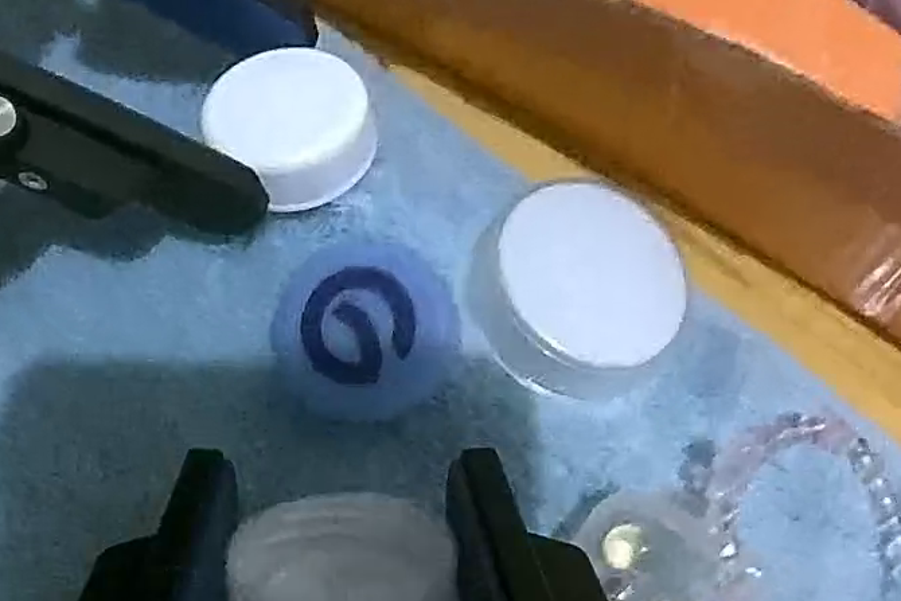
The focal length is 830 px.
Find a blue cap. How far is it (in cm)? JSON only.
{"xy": [367, 324], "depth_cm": 13.9}
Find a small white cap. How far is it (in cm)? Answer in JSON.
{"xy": [285, 112], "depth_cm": 14.6}
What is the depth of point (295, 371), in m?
0.138
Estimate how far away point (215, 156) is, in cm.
13.4
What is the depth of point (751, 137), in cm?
13.2
